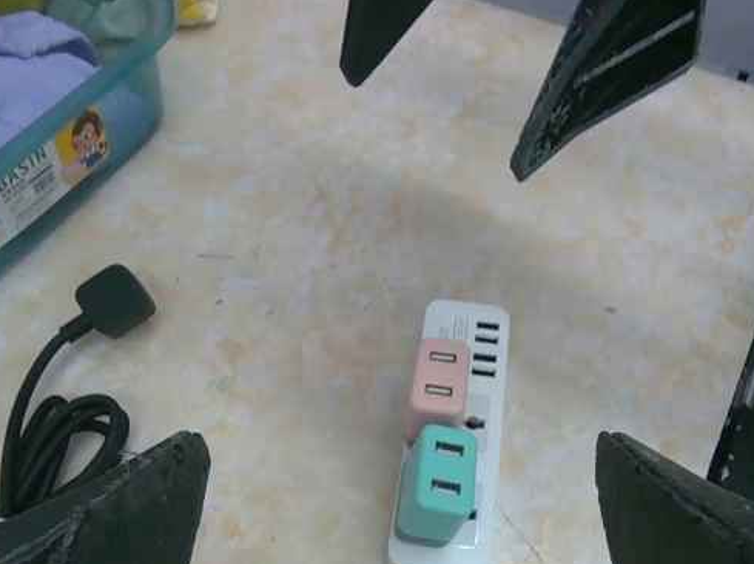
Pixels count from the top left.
| distance, fingertips to the black plug seen at <113, 301> | 289 mm |
| required lateral move for the teal plug seen at <435, 490> | Right |
